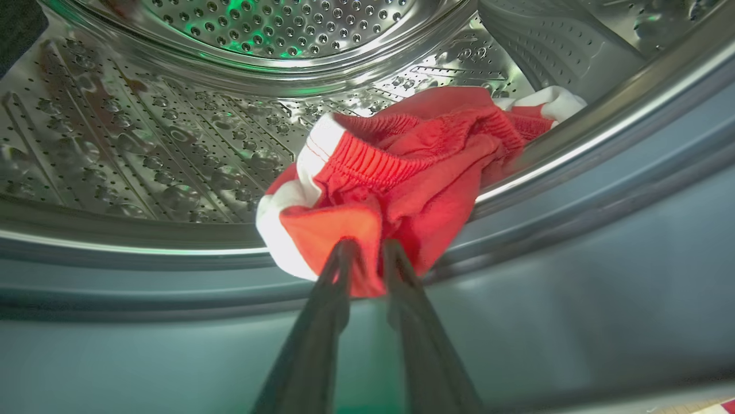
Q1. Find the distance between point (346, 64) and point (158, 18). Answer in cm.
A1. 20.1 cm

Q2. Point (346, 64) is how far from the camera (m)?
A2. 0.333 m

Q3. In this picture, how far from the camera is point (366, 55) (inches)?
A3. 13.0 in

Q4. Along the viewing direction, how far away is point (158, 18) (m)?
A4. 0.275 m

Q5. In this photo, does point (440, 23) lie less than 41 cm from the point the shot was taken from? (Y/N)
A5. Y

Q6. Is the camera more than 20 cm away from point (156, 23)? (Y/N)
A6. Y

